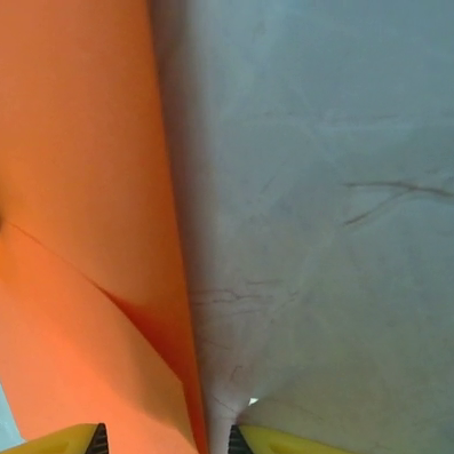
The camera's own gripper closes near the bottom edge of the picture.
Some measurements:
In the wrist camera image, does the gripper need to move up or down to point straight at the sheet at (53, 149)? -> up
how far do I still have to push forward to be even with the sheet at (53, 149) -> 1.8 cm
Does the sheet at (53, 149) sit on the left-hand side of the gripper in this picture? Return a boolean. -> true
